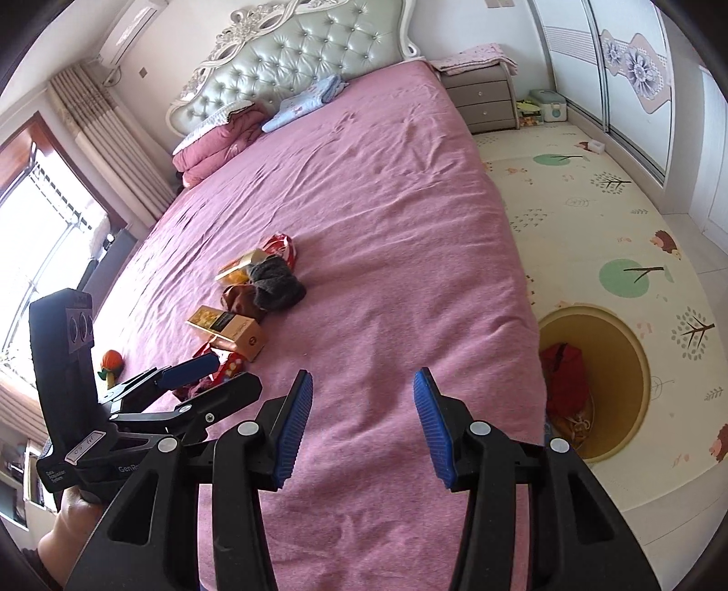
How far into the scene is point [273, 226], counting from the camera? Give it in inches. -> It's about 18.8 inches away.
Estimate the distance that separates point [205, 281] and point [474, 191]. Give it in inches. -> Roughly 19.7 inches.
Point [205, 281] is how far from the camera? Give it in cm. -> 49.4 centimetres or so.
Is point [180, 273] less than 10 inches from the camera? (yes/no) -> No.
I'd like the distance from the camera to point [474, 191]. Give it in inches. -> Roughly 13.0 inches.
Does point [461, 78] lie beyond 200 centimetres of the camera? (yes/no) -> No.
